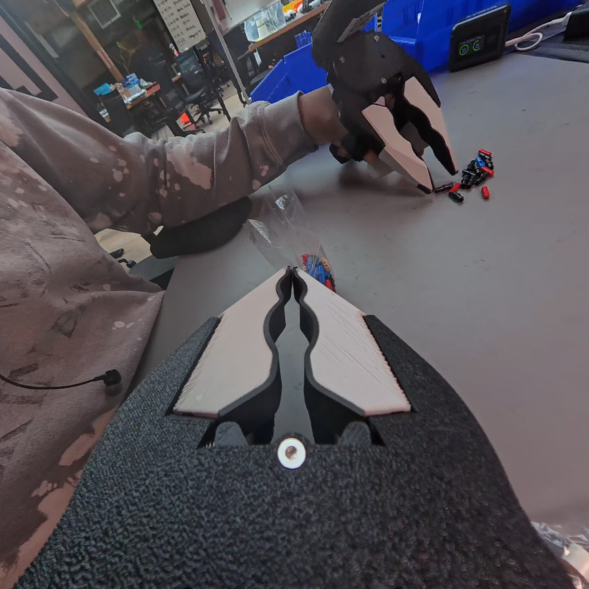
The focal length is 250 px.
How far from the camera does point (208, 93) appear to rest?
14.199ft

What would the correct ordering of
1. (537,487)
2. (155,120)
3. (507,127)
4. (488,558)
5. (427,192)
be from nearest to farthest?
1. (488,558)
2. (537,487)
3. (427,192)
4. (507,127)
5. (155,120)

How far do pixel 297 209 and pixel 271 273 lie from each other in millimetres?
106

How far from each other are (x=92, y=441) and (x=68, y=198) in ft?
0.888

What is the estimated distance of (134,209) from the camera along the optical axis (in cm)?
35.0

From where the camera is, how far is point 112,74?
14.482 ft

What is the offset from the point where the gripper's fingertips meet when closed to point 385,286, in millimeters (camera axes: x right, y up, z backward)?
(77, -8, -56)

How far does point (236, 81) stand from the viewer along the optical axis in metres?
1.974

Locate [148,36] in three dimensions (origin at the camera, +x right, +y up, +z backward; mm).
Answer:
(-2582, 4575, -4374)

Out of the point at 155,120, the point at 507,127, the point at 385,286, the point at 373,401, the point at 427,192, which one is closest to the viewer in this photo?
the point at 373,401

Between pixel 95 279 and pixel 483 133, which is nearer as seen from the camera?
pixel 95 279

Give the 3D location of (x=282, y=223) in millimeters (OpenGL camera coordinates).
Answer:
(-8, 47, -165)

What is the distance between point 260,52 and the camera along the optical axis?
2.544 metres

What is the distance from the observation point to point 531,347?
14.5 centimetres

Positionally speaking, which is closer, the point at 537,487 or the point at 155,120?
the point at 537,487

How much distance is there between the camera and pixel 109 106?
2590 millimetres

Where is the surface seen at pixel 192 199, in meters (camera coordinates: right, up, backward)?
(-0.146, 0.137, -0.355)

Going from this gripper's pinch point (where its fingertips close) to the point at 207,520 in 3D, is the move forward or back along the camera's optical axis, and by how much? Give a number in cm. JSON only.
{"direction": "back", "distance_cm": 11.0}

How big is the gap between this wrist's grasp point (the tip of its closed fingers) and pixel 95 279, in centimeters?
23.2

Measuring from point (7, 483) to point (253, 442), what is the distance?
15.7 cm

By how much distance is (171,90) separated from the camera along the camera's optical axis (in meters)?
3.573

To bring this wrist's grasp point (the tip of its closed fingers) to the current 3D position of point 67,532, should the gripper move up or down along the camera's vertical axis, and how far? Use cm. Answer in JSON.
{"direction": "down", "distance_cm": 5.7}

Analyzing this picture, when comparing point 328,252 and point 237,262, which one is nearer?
point 328,252

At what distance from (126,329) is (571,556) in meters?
0.332

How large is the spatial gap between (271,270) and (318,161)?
0.242m

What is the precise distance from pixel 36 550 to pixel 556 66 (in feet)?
2.382

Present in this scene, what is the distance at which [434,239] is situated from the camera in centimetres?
22.1
